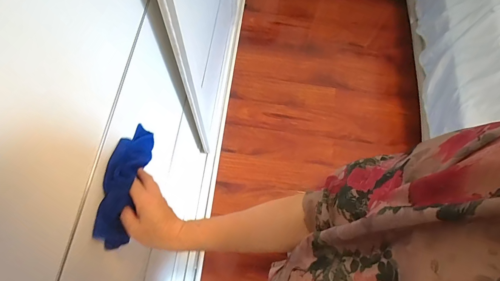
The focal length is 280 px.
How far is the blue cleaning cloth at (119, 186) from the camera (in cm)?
46.1
